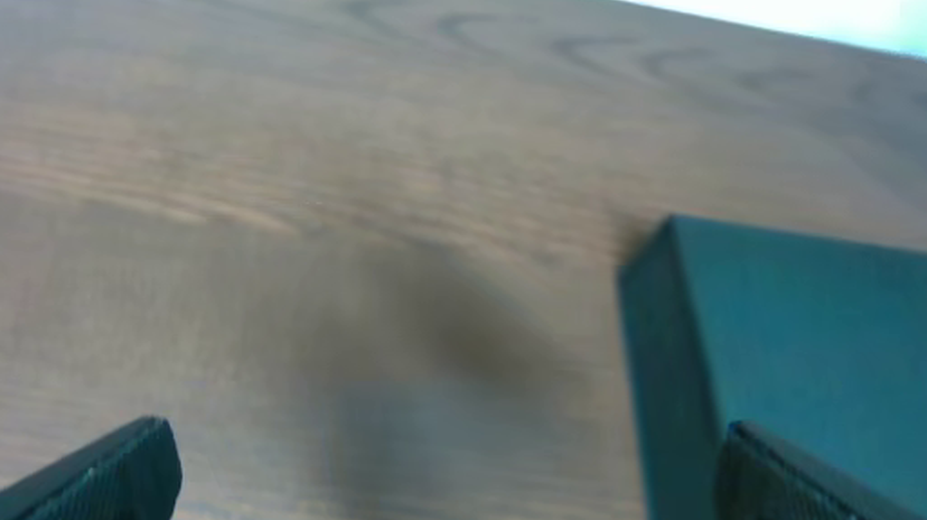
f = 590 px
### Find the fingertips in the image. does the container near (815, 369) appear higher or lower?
Higher

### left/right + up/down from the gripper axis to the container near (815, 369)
7.6 in right, 4.7 in down

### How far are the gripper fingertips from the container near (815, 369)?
Around 11.2 in

